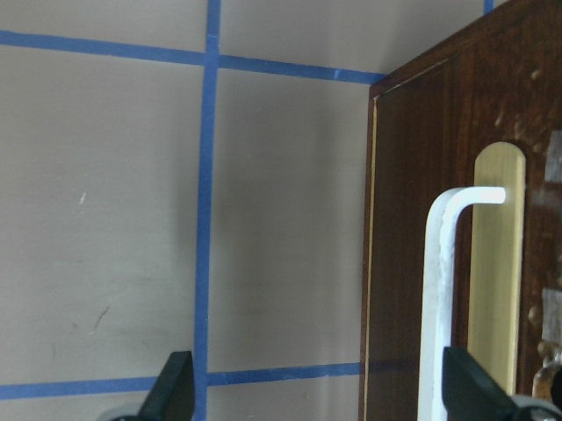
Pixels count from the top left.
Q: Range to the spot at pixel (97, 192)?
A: About 28.9cm.
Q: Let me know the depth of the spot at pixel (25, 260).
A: About 27.8cm.
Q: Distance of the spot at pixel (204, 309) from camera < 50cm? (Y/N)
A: Y.
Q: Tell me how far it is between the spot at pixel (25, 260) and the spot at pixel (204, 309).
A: About 12.7cm.
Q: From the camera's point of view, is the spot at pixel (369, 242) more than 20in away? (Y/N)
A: N.
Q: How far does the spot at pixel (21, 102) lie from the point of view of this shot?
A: About 27.6cm.
